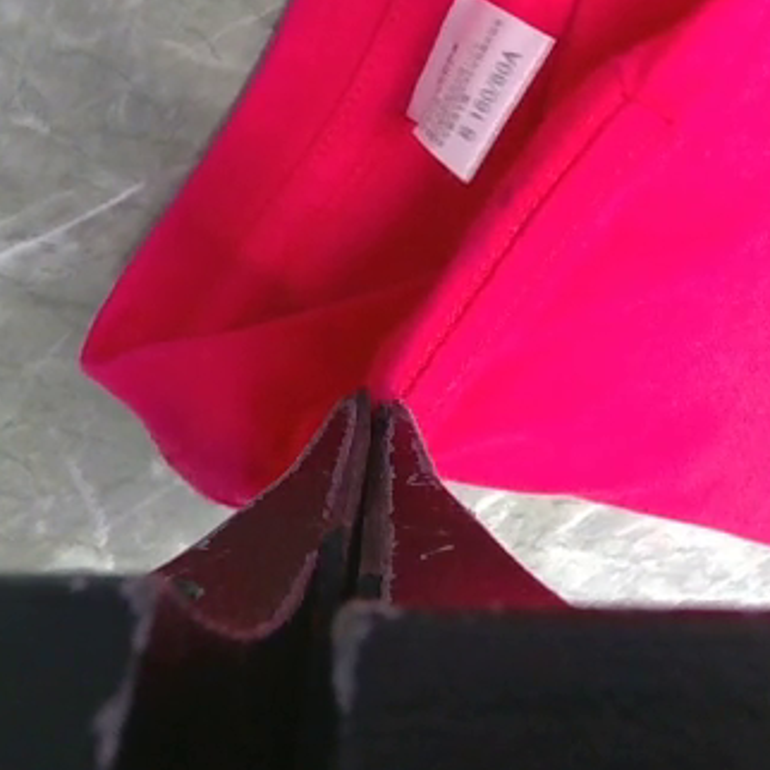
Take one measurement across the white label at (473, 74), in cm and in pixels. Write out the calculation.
True size: about 2.6 cm
Opposite edges: (430, 149), (508, 15)
Size in pixels = sqrt((508 - 430)^2 + (149 - 15)^2) = 155 px
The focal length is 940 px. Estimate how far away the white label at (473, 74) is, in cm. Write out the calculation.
Depth = focal length * true size / size in pixels = 940 * 2.6 / 155 = 15.8 cm
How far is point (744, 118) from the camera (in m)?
0.208
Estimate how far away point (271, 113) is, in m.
0.167
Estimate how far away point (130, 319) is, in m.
0.176
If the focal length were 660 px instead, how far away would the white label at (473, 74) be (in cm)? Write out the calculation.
Depth = focal length * true size / size in pixels = 660 * 2.6 / 155 = 11.1 cm
